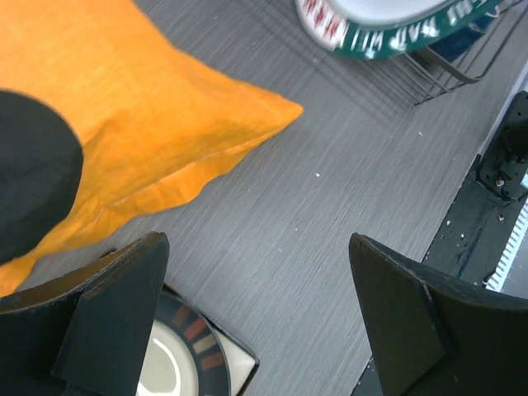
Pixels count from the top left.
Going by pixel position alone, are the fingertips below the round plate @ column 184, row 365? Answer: No.
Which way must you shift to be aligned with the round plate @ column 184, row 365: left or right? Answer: Left for the round plate @ column 184, row 365.
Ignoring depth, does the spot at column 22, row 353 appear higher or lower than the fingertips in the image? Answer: The spot at column 22, row 353 is lower in the image.
